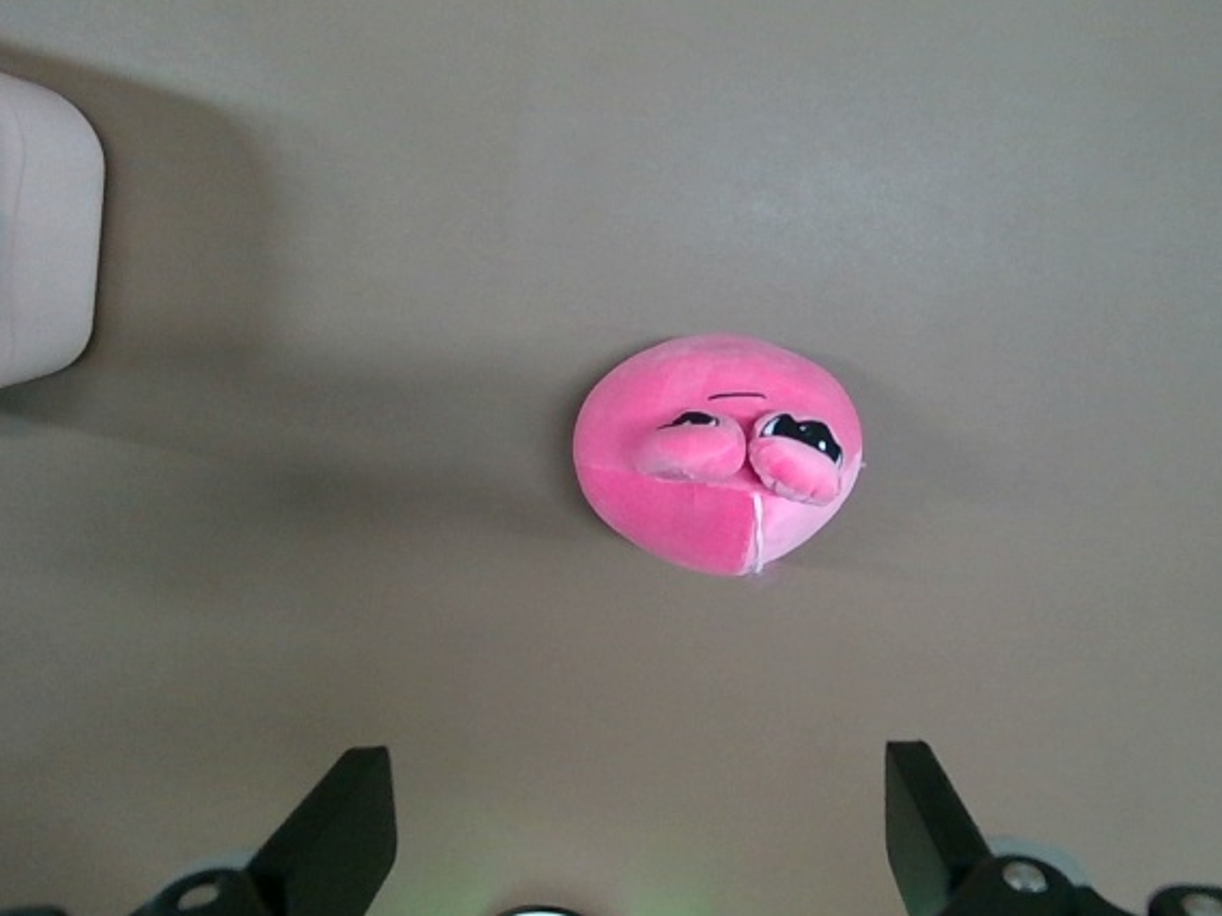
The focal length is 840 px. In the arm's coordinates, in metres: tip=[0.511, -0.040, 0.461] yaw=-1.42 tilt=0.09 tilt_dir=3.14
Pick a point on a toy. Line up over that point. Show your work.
Toy: at (720, 481)
Where the gripper would land: (675, 465)
Offset right in the image ~ 0.025 m
Offset up in the image ~ -0.017 m
Image right, in the arm's axes = (cos(yaw), sin(yaw)) = (cos(-1.42), sin(-1.42)) = (0.150, -0.989)
Image up, in the arm's axes = (-sin(yaw), cos(yaw)) = (0.989, 0.150)
Move = offset right * image right + offset up * image up = 0.025 * (0.150, -0.989) + (-0.017) * (0.989, 0.150) = (-0.013, -0.027) m
Target = tip + move = (0.511, -0.040) + (-0.013, -0.027) = (0.498, -0.067) m
Distance to move = sqrt((-0.013)**2 + (-0.027)**2) = 0.030 m
Lined up before moving (within 0.02 m)? 0.030 >= 0.02, so no
